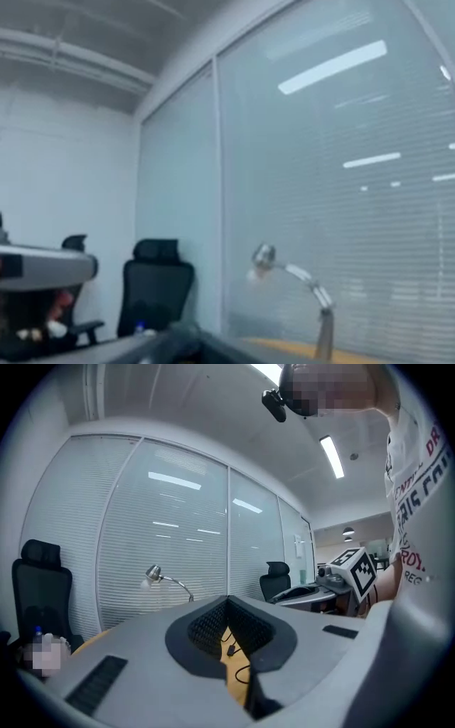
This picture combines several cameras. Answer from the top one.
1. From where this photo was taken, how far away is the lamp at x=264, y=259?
0.49 metres.
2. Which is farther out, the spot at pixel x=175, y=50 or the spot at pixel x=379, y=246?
The spot at pixel x=175, y=50.
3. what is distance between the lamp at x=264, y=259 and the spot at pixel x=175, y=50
2.09 metres.
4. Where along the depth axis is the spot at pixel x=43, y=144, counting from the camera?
1.56 metres.
